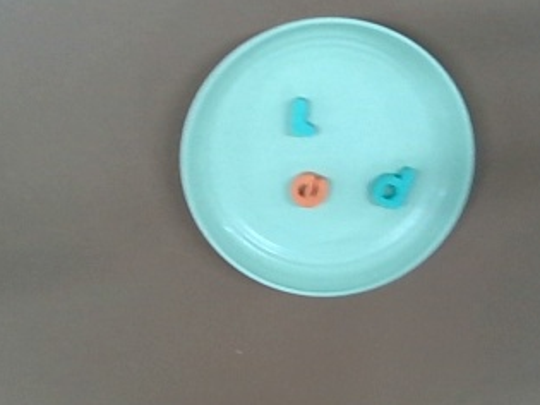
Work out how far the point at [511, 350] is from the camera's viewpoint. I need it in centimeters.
~53 cm
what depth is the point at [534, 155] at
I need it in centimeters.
~47 cm
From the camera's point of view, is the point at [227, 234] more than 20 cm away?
yes
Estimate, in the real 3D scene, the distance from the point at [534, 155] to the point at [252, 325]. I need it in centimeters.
~25 cm
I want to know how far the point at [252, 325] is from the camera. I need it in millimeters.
~531 mm
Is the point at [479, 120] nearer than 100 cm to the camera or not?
yes
